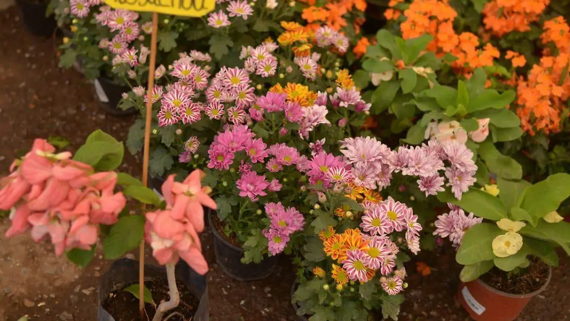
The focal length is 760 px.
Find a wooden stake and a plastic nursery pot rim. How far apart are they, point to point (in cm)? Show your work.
Wooden stake: pixel (146, 131), depth ≈ 93.1 cm
Plastic nursery pot rim: pixel (517, 295), depth ≈ 125.3 cm
Difference across the image ≈ 62.7 cm
Depth difference = 125.3 - 93.1 = 32.2 cm
Distance = √(difference across the image² + depth difference²) = √(62.7² + 32.2²) = 70.5 cm
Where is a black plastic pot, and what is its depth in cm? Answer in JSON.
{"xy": [234, 257], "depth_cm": 133.0}
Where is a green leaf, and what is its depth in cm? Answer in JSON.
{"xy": [476, 204], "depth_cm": 121.0}
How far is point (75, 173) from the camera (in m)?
0.815
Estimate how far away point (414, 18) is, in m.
1.415
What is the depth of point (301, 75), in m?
1.324
